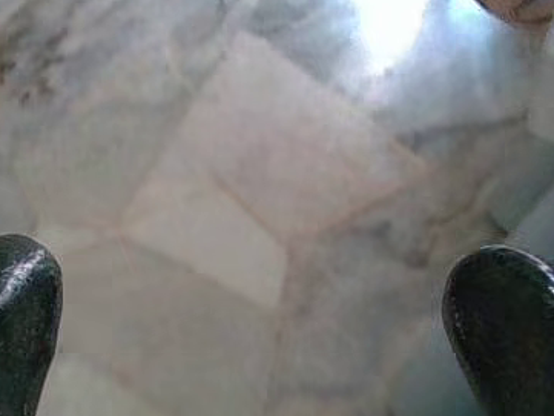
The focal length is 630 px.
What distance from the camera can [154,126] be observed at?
74.9cm

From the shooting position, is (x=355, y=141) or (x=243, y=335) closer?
(x=243, y=335)

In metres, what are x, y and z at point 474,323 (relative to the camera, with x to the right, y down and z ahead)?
(0.029, 0.017, 0.096)

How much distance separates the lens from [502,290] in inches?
3.52

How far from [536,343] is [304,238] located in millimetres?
564

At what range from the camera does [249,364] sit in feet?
1.769

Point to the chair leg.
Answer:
(456, 369)

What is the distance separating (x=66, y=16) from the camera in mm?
894

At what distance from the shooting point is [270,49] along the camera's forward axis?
2.883 ft

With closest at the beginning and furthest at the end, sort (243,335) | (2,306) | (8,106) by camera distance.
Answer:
1. (2,306)
2. (243,335)
3. (8,106)

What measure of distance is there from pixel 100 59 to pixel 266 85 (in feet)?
0.747

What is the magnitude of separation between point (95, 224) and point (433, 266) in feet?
1.133

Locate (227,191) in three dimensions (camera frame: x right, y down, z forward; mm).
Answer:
(-56, -18, 683)

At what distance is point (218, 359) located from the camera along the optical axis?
1.768 ft

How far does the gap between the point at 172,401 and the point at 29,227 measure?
249 mm

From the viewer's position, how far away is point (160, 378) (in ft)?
1.712

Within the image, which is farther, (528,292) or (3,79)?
(3,79)

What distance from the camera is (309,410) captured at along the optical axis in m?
0.514
